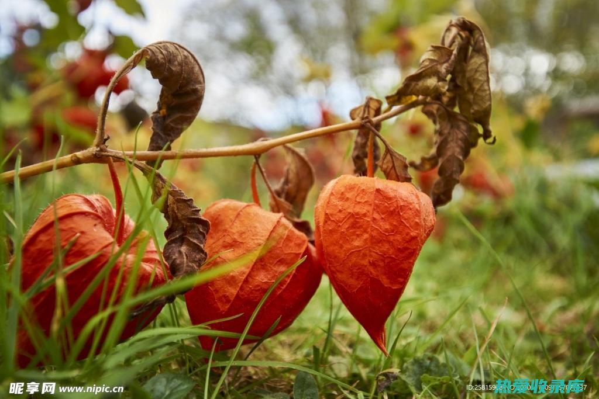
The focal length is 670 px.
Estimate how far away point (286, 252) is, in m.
0.223
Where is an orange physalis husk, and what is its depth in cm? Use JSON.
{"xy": [370, 243], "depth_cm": 20.9}
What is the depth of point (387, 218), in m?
0.211
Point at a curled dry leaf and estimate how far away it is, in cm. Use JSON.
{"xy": [176, 231], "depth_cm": 20.8}
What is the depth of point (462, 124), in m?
0.244
